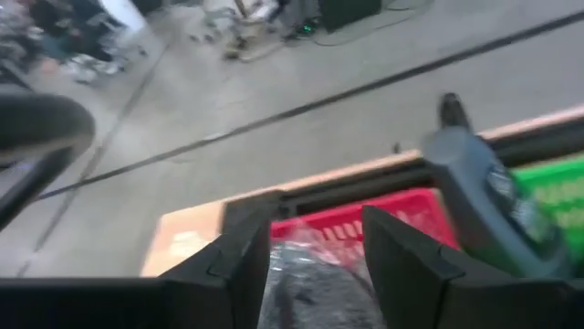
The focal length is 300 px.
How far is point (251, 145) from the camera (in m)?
1.915
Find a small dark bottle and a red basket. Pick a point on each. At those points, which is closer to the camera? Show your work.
Small dark bottle: at (493, 206), depth ≈ 12.5 cm
Red basket: at (339, 218), depth ≈ 19.2 cm
Depths: 12.5 < 19.2
Closer: small dark bottle
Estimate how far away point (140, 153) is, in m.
2.452
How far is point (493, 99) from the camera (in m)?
1.392
